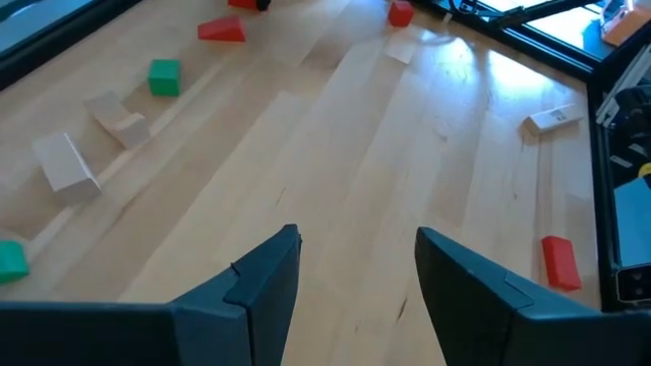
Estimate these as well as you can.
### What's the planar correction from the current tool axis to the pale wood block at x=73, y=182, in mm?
left: 238 mm, down: 40 mm

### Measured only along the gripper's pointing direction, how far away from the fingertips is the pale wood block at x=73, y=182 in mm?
approximately 177 mm

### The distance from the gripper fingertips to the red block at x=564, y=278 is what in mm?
approximately 392 mm

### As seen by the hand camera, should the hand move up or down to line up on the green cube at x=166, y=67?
up

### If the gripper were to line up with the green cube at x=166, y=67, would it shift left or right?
left

